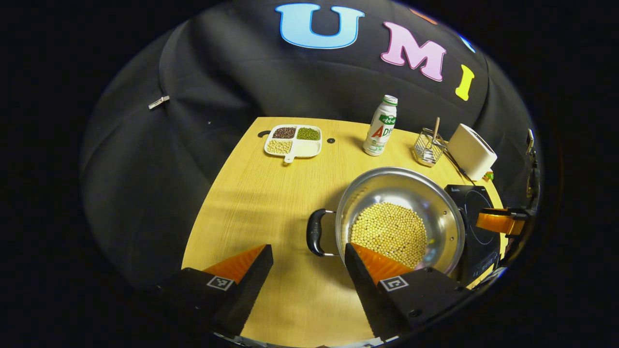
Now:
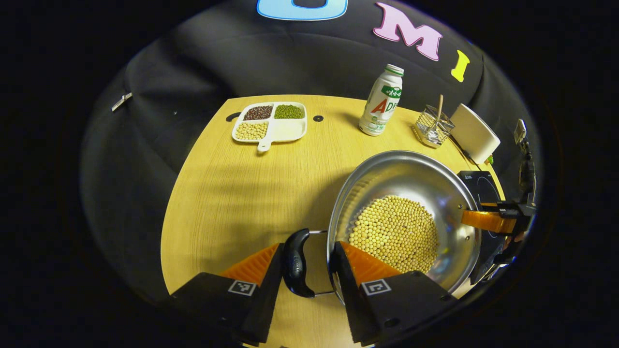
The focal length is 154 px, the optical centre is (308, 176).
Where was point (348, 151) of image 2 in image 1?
[352, 167]
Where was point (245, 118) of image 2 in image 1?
[274, 136]
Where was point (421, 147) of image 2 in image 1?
[417, 165]
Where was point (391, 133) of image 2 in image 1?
[390, 154]
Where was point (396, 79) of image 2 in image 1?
[391, 108]
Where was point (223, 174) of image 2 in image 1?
[256, 177]
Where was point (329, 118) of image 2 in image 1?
[339, 140]
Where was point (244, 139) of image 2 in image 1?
[273, 153]
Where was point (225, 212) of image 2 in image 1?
[256, 204]
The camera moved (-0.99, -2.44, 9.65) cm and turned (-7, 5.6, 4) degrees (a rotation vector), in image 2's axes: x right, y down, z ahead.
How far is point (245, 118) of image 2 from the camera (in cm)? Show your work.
In image 1: (274, 136)
Lens distortion: too large to triangulate
Depth by eye: about 31.9 cm
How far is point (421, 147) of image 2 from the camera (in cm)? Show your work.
In image 1: (417, 165)
Lens distortion: too large to triangulate
Depth by eye: about 34.0 cm
